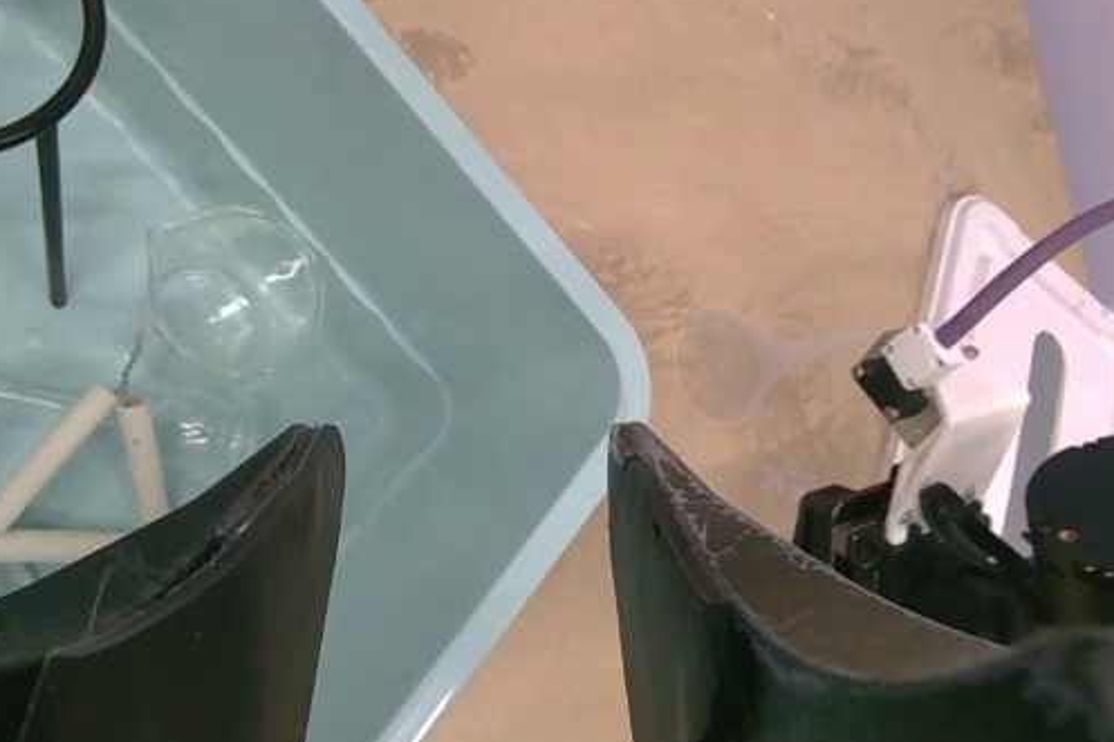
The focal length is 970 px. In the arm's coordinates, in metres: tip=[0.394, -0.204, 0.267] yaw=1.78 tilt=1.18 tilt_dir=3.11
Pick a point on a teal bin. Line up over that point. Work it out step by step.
Teal bin: pixel (299, 140)
Going straight down, the gripper lands at: (157, 513)
Error right in the image ~ 0.018 m
Error up in the image ~ 0.121 m
Image right, in the arm's axes = (cos(yaw), sin(yaw)) = (cos(1.78), sin(1.78)) = (-0.208, 0.978)
Image up, in the arm's axes = (-sin(yaw), cos(yaw)) = (-0.978, -0.208)
Move = error right * image right + error up * image up = 0.018 * (-0.208, 0.978) + 0.121 * (-0.978, -0.208) = (-0.122, -0.008) m
New position = tip + move = (0.394, -0.204) + (-0.122, -0.008) = (0.272, -0.212) m
Distance to move = sqrt((-0.122)**2 + (-0.008)**2) = 0.122 m
Lined up before moving (within 0.02 m)? 0.122 >= 0.02, so no
